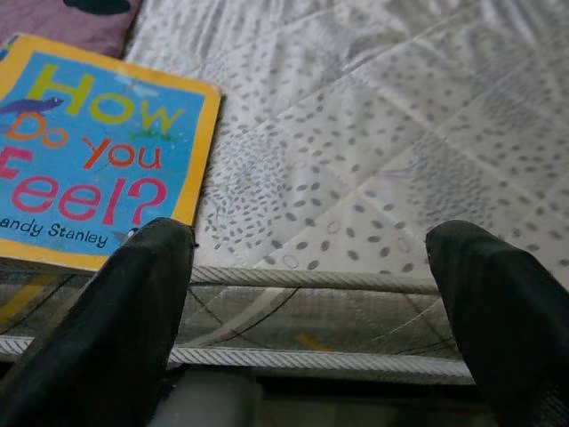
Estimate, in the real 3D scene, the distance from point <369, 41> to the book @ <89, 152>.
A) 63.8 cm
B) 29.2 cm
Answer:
B
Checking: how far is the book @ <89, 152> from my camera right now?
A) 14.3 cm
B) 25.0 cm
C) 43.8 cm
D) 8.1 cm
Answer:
B
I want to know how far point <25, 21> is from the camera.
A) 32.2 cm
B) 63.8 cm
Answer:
A
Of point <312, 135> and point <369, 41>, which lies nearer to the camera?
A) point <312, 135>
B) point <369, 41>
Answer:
A
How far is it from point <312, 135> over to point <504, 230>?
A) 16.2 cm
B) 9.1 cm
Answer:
A
